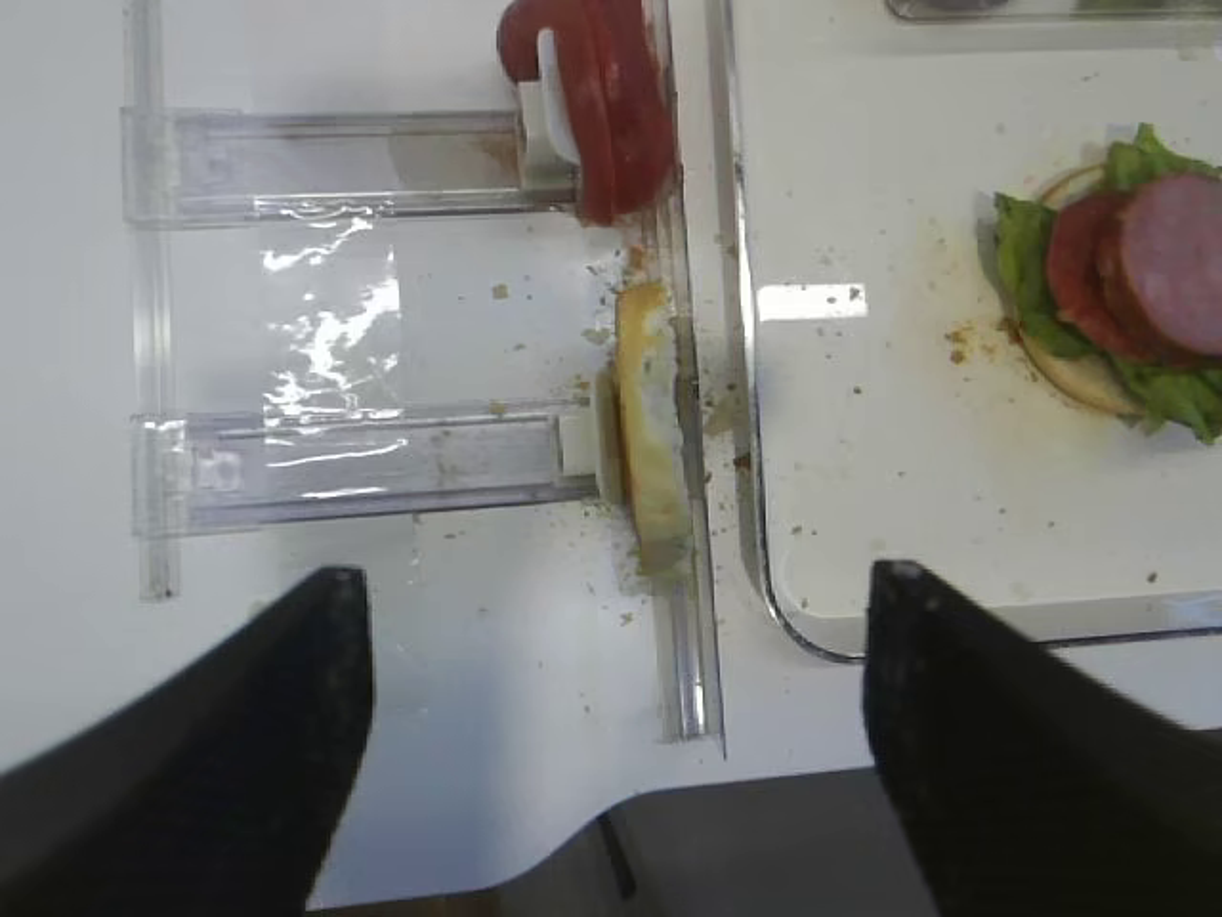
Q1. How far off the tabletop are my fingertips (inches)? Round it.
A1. 8

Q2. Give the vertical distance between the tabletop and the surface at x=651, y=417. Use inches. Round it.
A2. 3

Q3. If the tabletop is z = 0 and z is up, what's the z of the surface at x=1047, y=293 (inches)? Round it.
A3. 1

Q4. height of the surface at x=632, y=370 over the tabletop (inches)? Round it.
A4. 3

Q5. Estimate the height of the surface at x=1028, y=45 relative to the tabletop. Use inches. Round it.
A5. 0

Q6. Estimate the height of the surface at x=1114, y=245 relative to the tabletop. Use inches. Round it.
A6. 2

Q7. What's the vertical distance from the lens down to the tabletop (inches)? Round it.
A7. 13

